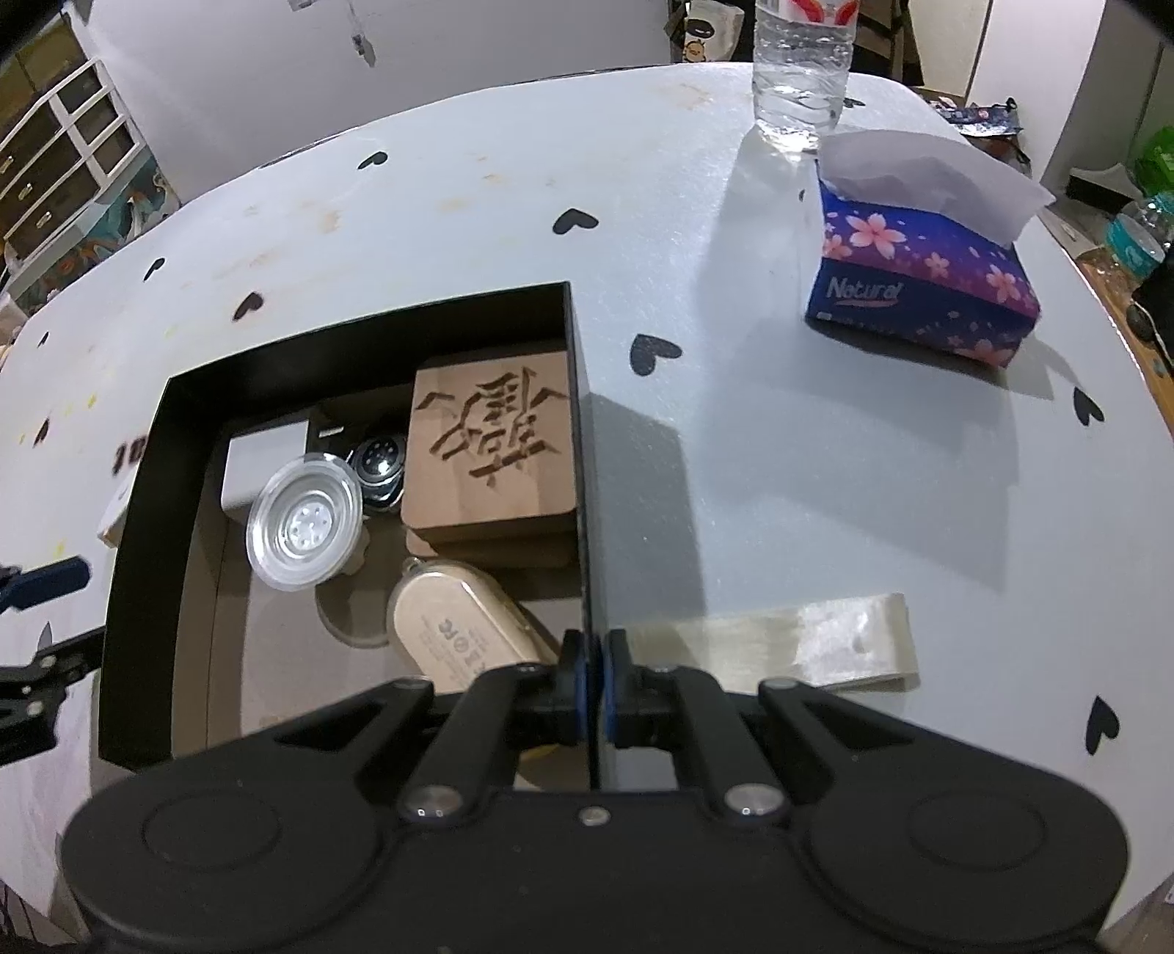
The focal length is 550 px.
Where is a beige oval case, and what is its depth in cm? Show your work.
Location: (454, 621)
Endpoints: (417, 665), (507, 595)
Size in the image = sqrt((507 - 417)**2 + (665 - 595)**2) = 114 px
Physical size ~ 3.7 cm
Depth = focal length * physical size / size in the image = 550 * 3.7 / 114 = 17.9 cm
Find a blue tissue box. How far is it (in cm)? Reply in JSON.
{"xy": [907, 273], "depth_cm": 19.7}
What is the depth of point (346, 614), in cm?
21.2
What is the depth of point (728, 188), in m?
0.299
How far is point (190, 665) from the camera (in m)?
0.191
